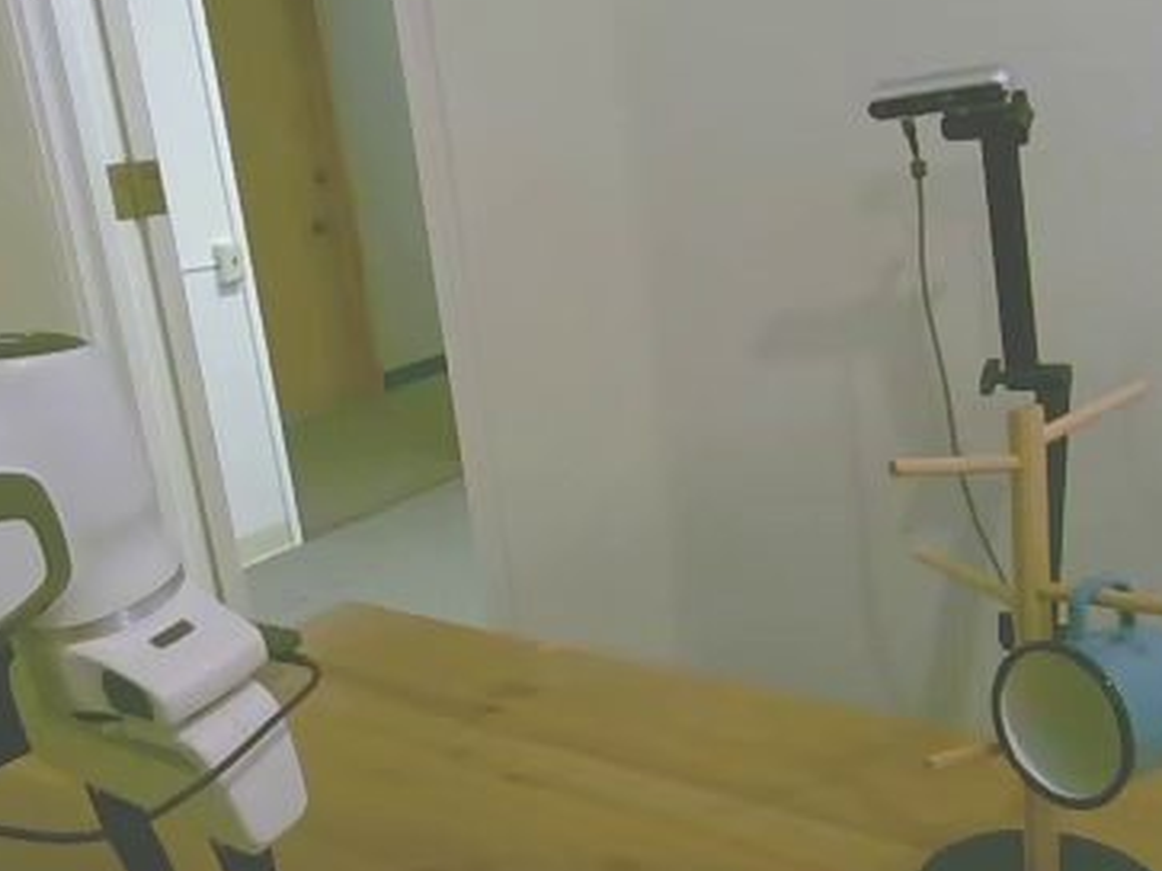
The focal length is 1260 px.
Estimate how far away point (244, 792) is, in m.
0.595
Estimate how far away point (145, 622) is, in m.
0.608
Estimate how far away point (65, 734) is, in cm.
68.7
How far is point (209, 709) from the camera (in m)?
0.597
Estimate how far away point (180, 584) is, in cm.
63.0
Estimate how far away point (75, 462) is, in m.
0.574
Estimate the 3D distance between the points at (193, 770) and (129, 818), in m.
0.126
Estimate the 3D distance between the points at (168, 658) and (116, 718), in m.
0.061
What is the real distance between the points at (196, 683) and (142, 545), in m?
0.075
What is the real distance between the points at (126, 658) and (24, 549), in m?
0.079
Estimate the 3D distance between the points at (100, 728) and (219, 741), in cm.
11.1
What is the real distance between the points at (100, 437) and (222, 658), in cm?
11.8
